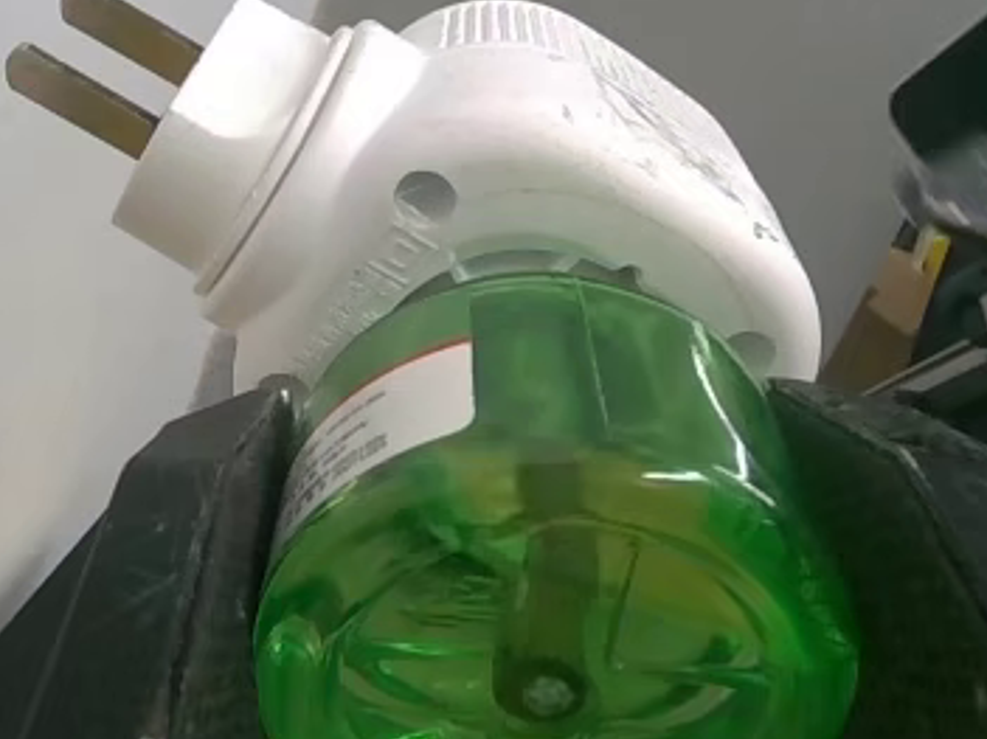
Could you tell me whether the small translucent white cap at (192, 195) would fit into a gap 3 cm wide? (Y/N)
Y.

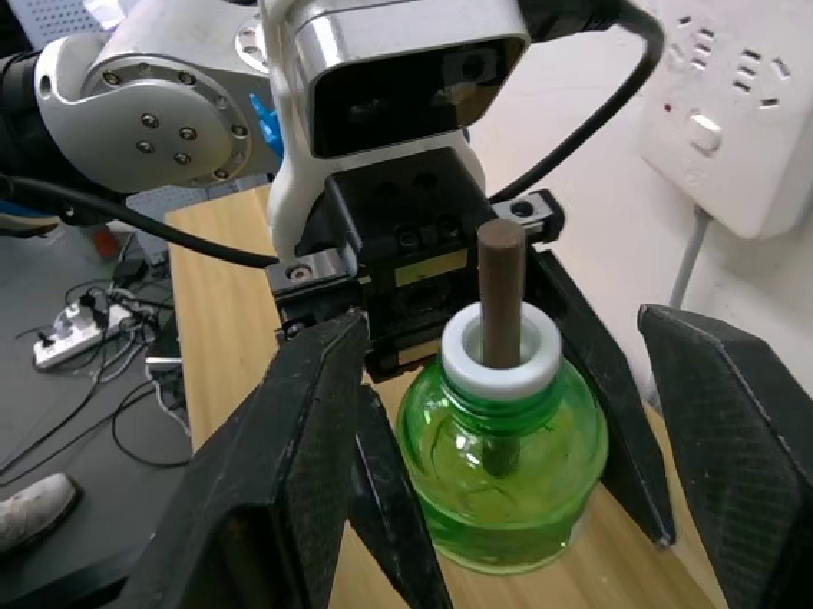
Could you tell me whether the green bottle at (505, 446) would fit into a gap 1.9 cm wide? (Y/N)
N.

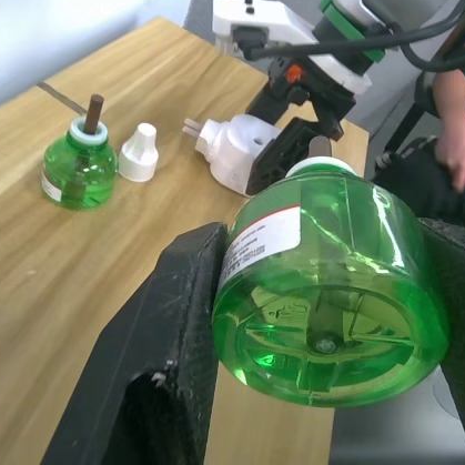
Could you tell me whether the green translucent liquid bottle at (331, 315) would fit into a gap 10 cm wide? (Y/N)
Y.

